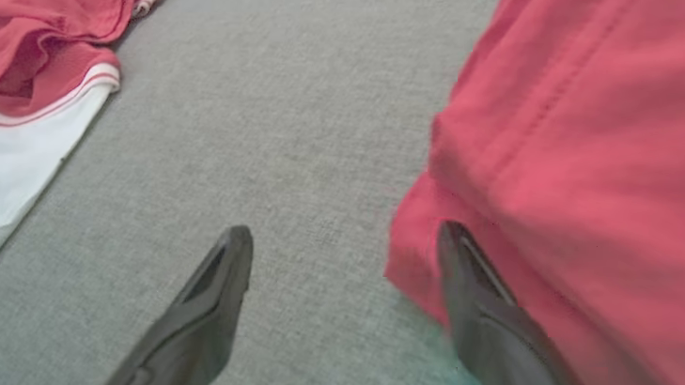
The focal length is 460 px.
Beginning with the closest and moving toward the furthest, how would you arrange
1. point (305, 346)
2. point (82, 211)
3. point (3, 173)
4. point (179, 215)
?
point (305, 346) < point (179, 215) < point (82, 211) < point (3, 173)

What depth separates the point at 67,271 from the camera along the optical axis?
0.593ft

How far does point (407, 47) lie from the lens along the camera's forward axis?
8.06 inches

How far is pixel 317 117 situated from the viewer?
0.19 metres

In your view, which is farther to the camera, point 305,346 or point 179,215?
point 179,215

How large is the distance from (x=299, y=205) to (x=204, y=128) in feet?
0.26

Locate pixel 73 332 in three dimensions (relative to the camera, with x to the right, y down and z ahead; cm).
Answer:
(-9.4, 4.9, 15.8)

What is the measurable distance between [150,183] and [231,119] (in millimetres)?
45

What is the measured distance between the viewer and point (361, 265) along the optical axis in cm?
13.7

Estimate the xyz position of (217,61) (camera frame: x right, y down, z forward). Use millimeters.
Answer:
(-68, -72, 254)

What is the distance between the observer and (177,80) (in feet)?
0.83

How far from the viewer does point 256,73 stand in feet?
0.76

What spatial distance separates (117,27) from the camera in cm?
32.5

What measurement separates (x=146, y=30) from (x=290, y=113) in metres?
0.19

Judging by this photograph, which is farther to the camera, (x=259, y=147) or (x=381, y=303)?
(x=259, y=147)

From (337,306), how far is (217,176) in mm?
85

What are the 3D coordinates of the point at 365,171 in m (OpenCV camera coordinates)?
(0.008, -0.007, 0.162)

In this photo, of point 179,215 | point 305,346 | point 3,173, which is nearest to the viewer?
point 305,346

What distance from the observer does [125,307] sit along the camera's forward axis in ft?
0.52

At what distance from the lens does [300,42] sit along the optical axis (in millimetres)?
238

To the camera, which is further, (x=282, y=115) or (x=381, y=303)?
(x=282, y=115)

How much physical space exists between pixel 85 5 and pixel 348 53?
230 mm
